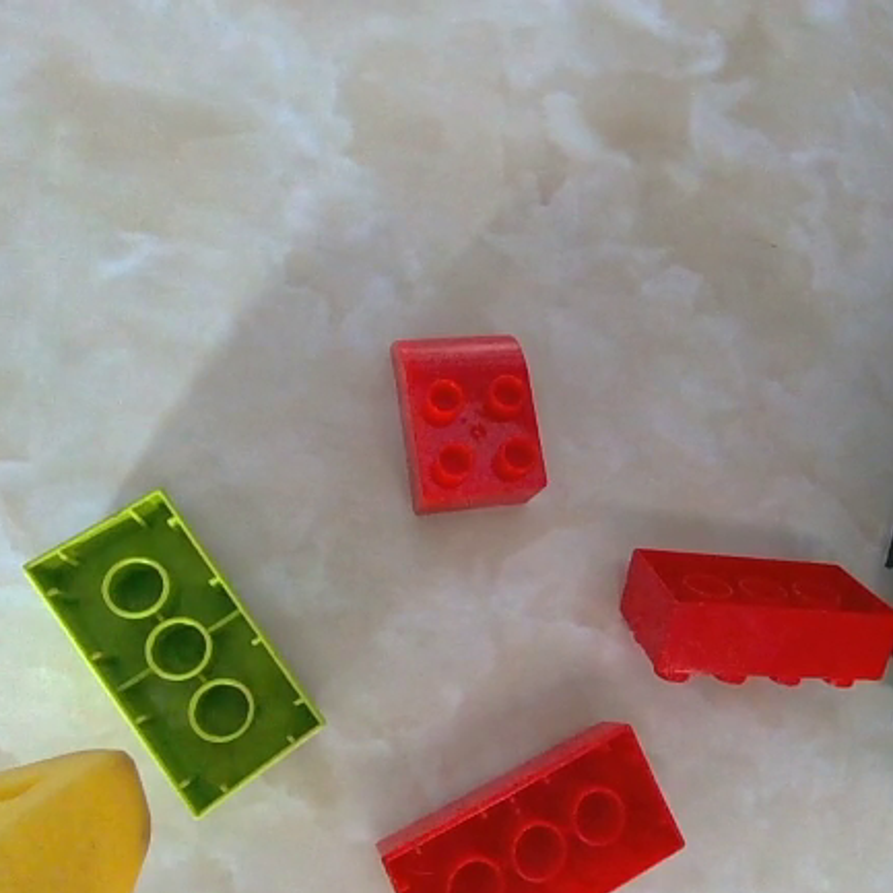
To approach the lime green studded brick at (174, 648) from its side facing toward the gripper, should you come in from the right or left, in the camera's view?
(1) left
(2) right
2
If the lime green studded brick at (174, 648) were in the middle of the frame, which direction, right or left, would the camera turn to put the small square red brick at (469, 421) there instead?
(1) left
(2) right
2
